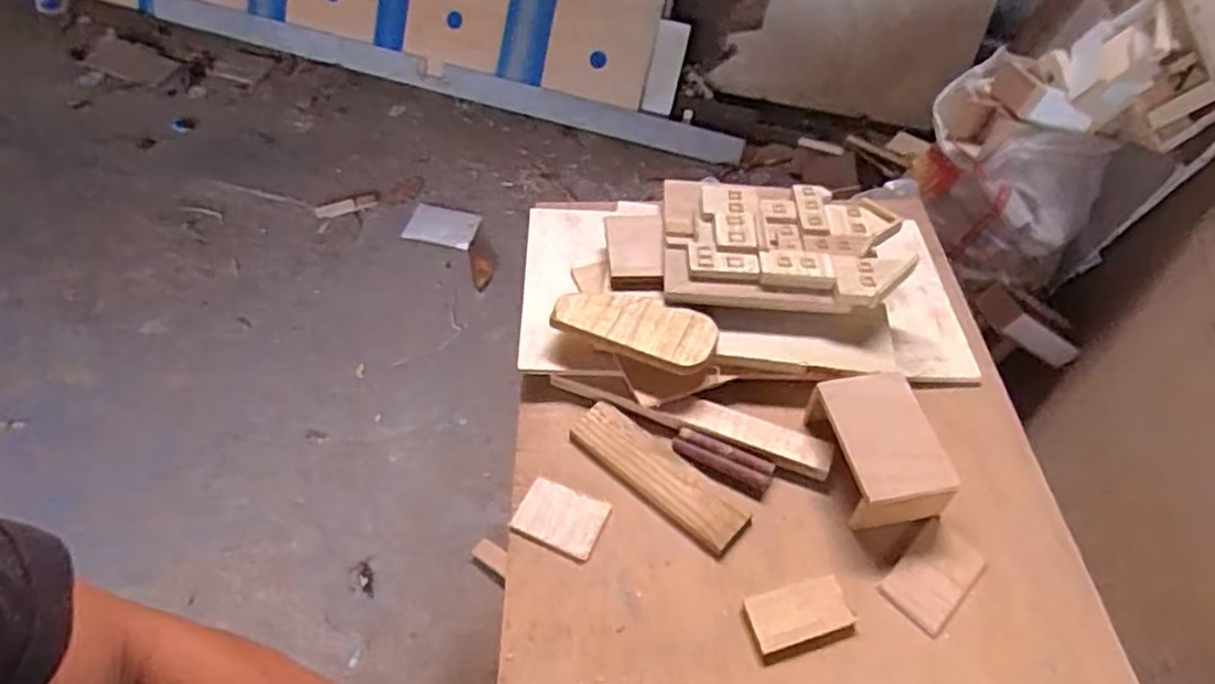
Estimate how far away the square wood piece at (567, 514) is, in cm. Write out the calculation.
Edge pixels: (522, 499), (599, 535)
Physical size ≈ 8.1 cm
Size in pixels = sqrt((599 - 522)^2 + (535 - 499)^2) = 85 px
Focal length ≈ 720 px
Distance = focal length * physical size / size in pixels = 720 * 8.1 / 85 = 68.6 cm
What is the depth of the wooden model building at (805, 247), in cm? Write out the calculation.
Edge pixels: (661, 247), (916, 255)
Physical size ≈ 29.5 cm
Size in pixels = sqrt((916 - 661)^2 + (255 - 247)^2) = 255 px
Distance = focal length * physical size / size in pixels = 720 * 29.5 / 255 = 83.3 cm
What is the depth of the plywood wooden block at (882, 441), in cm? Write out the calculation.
Edge pixels: (850, 377), (913, 521)
Physical size ≈ 15.2 cm
Size in pixels = sqrt((913 - 850)^2 + (521 - 377)^2) = 157 px
Distance = focal length * physical size / size in pixels = 720 * 15.2 / 157 = 69.7 cm
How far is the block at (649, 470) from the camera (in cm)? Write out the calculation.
Edge pixels: (584, 413), (738, 536)
Physical size ≈ 19.4 cm
Size in pixels = sqrt((738 - 584)^2 + (536 - 413)^2) = 197 px
Distance = focal length * physical size / size in pixels = 720 * 19.4 / 197 = 70.9 cm
